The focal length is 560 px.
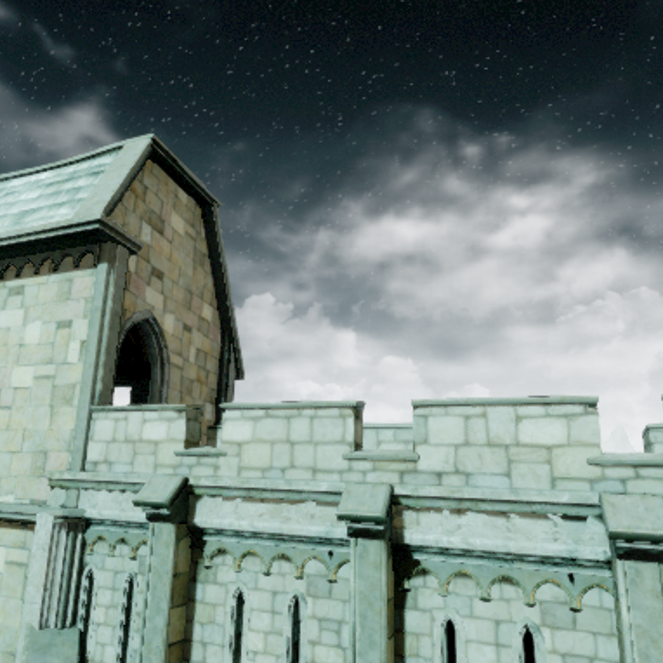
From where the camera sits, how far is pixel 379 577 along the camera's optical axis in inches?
298

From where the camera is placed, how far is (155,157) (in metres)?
13.2

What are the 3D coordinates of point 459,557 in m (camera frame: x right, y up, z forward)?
(1.71, -3.14, 7.83)

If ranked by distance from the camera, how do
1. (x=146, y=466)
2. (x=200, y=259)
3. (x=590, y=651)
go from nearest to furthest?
(x=590, y=651)
(x=146, y=466)
(x=200, y=259)

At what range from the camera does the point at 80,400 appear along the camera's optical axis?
1027cm

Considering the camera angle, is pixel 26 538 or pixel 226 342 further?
pixel 226 342

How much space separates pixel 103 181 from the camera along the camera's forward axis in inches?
463

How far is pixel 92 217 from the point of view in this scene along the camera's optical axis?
34.8 ft

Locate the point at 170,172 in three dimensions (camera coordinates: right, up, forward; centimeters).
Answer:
(-413, 401, 1383)

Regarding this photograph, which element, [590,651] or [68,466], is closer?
[590,651]

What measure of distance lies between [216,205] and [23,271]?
18.5 feet

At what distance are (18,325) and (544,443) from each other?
10487mm

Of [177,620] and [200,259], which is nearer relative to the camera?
[177,620]

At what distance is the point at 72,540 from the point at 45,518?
24.9 inches

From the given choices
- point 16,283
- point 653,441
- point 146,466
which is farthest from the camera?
point 16,283

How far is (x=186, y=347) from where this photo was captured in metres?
14.2

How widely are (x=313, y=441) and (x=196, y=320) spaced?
724 cm

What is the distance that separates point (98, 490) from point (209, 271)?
7.66 meters

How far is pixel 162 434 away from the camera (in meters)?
9.58

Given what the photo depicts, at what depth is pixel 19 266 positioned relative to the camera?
11804 mm

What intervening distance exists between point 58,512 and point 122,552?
1.39 m

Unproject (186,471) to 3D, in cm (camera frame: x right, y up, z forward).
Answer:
(-254, -241, 924)

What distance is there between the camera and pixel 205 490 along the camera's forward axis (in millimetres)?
8932
